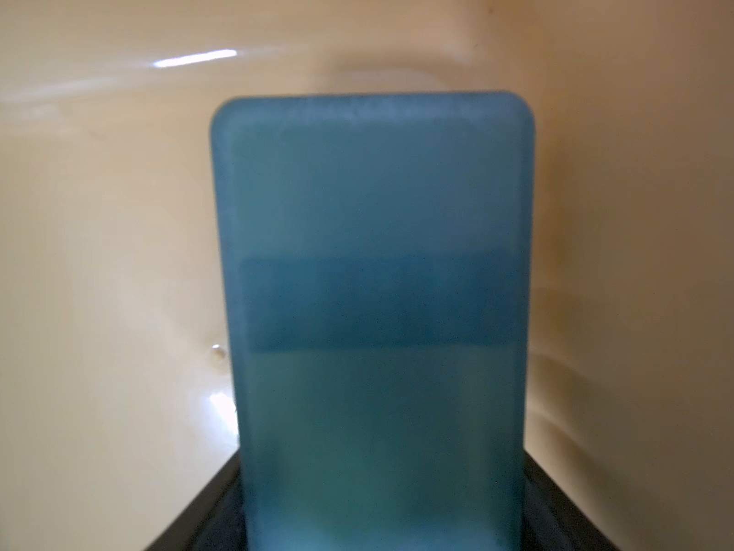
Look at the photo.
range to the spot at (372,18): 3.2 inches.
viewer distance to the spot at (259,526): 2.8 inches.
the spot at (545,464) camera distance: 5.0 inches.
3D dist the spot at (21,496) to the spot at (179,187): 4.8 inches.
